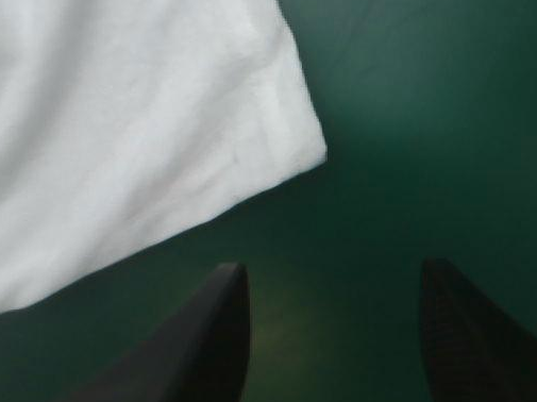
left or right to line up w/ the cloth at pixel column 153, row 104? Left.
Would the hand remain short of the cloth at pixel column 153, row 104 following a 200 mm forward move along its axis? No.
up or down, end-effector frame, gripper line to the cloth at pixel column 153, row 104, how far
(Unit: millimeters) 22 mm up.
